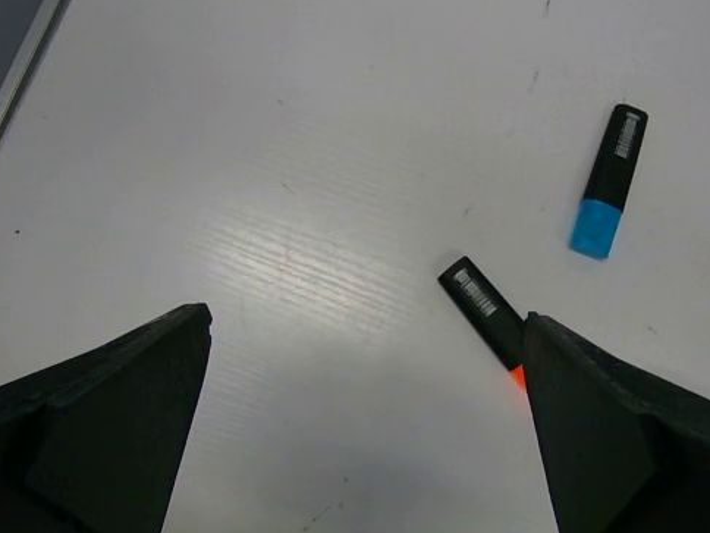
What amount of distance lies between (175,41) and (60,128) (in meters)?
0.090

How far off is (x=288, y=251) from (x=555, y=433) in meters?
0.262

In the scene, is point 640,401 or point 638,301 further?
point 638,301

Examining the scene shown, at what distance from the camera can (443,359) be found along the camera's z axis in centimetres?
35.7

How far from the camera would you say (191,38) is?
37.6 centimetres

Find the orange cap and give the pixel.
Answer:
[520, 376]

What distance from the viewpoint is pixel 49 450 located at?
0.083 m

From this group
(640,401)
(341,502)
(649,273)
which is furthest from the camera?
(649,273)

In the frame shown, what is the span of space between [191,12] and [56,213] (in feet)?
0.508

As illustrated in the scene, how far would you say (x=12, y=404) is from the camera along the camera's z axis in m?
0.085

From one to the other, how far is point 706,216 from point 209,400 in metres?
0.344

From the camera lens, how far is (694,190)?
0.376 m

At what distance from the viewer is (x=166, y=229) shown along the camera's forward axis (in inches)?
14.22

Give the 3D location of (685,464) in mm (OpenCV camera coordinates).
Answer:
(39, 24, 66)

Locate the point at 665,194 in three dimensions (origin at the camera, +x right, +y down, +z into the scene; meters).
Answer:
(0.209, -0.048, 0.375)

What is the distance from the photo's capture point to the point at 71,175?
1.193 feet

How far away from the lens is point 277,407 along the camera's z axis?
350mm

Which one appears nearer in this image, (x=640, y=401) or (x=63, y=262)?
(x=640, y=401)
